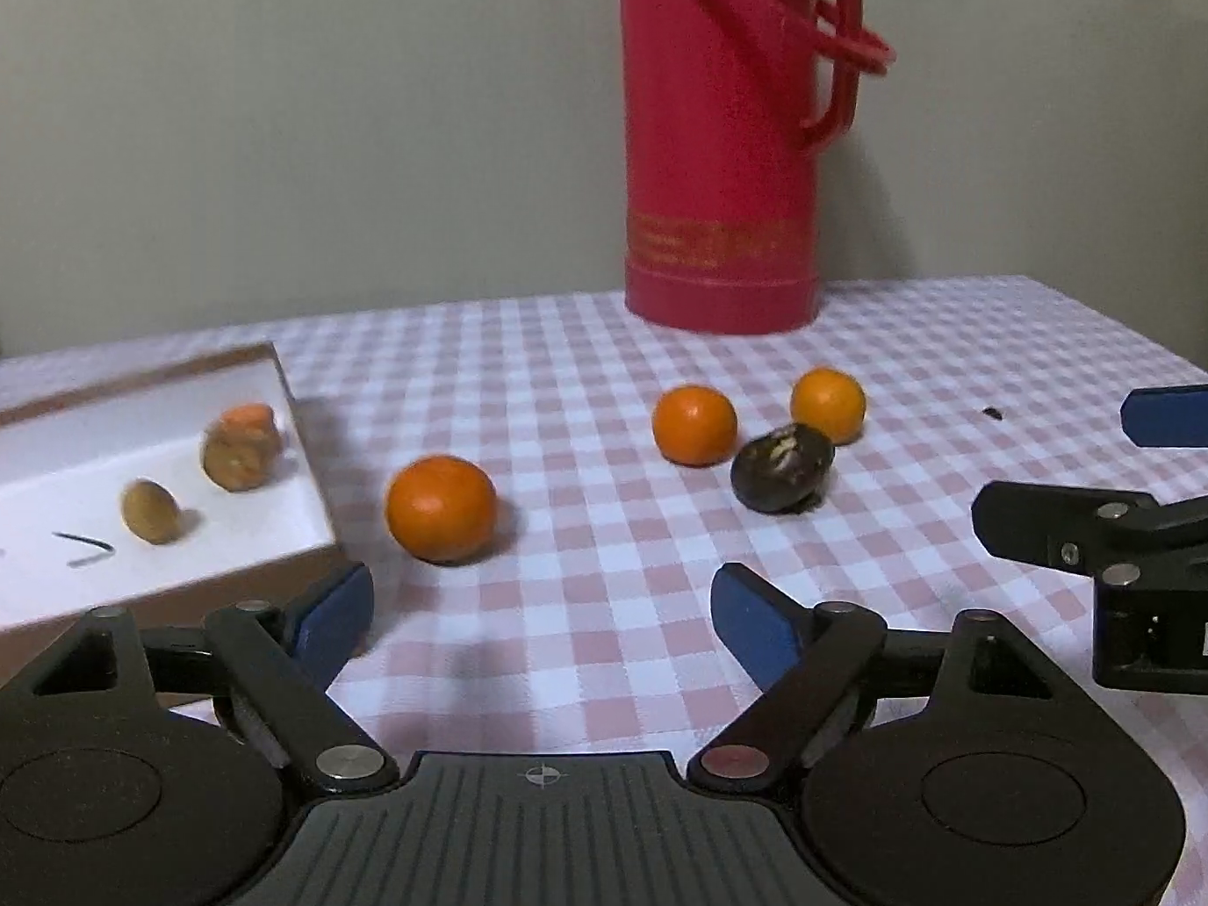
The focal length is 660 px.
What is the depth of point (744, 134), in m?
0.382
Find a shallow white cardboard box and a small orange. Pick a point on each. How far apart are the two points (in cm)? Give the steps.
Shallow white cardboard box: pixel (28, 463), depth ≈ 29.3 cm
Small orange: pixel (692, 420), depth ≈ 28.0 cm
Difference in the image plane ≈ 35.8 cm
Depth difference = 29.3 - 28.0 = 1.3 cm
Straight-line distance = sqrt(difference in the image plane^2 + depth difference^2) = sqrt(35.8^2 + 1.3^2) = 35.8 cm
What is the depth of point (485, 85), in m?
0.495
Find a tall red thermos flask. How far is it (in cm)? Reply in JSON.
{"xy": [726, 39], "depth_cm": 35.2}
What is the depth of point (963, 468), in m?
0.268
